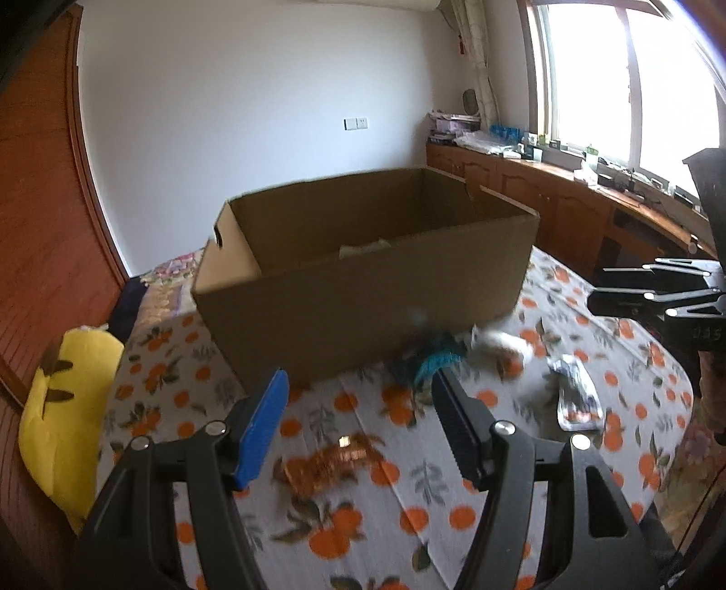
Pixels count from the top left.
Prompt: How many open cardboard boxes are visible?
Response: There is one open cardboard box.

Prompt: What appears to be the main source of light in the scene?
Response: Daylight from the window

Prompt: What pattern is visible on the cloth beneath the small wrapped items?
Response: Orange fruit and leaves

Prompt: Determine whether the silver packet near (576, 395) is positioned at a distance of less than 9cm from the camera. Reply YES or NO.
Response: NO.

Prompt: Verify: the teal packet near (438, 359) has smaller depth from the camera than the wooden sideboard near (567, 204). Reply YES or NO.
Response: YES.

Prompt: what depth is the orange wrapped snack near (331, 463) at
Answer in centimetres. Just the number.
Response: 18.0

